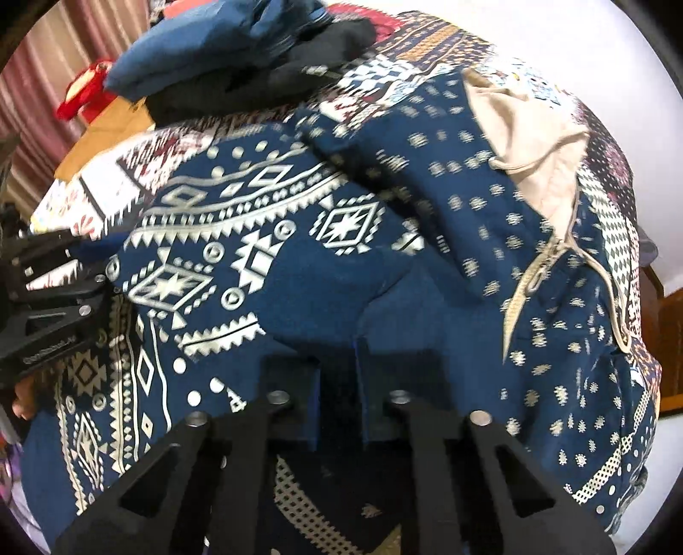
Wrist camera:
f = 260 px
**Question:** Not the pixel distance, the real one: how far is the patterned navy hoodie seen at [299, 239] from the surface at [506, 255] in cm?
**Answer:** 13.1 cm

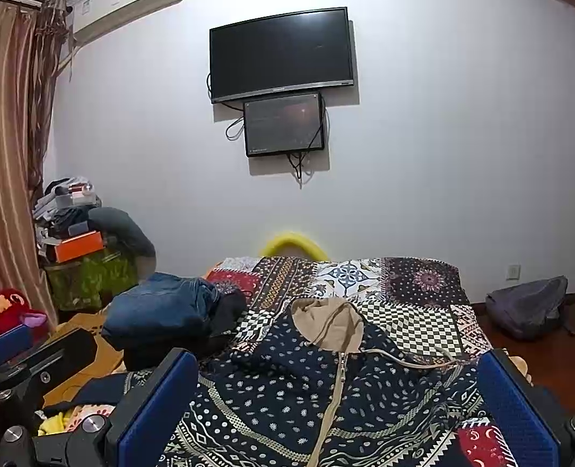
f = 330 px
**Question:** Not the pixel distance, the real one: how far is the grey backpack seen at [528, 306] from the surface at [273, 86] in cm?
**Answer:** 163.1 cm

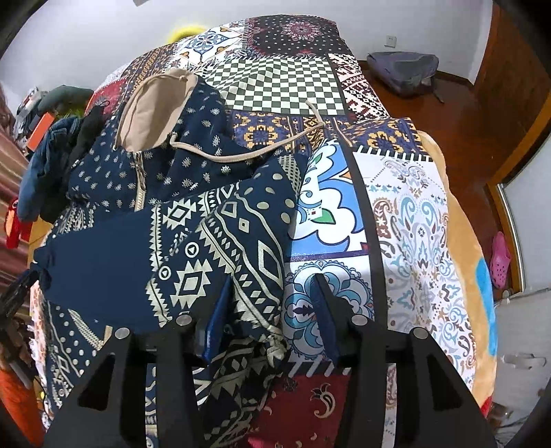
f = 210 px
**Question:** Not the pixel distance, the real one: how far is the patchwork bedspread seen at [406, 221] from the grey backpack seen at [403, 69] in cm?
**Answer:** 119.8 cm

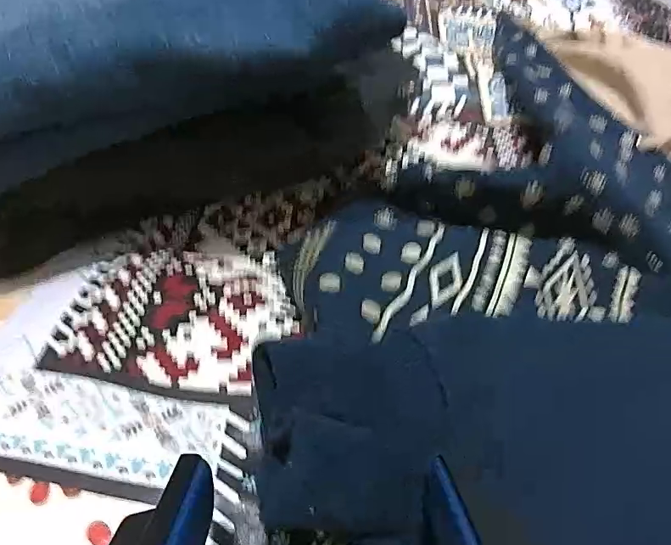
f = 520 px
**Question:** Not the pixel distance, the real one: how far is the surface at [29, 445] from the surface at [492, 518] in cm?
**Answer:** 16.0 cm

